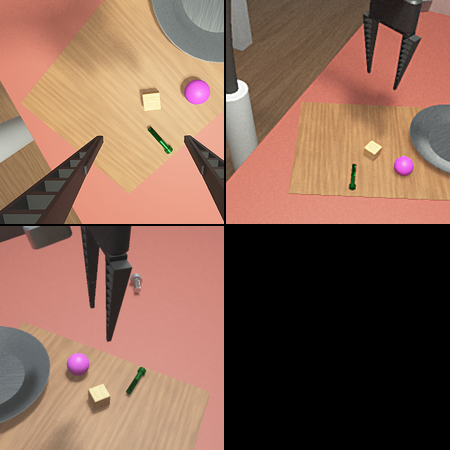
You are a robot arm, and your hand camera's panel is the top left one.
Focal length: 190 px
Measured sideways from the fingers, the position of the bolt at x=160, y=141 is 3.4 centimetres right.
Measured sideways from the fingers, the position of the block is 1.5 centimetres right.
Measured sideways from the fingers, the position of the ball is 8.7 centimetres right.
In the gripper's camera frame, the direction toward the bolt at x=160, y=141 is down.
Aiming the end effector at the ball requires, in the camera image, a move up.
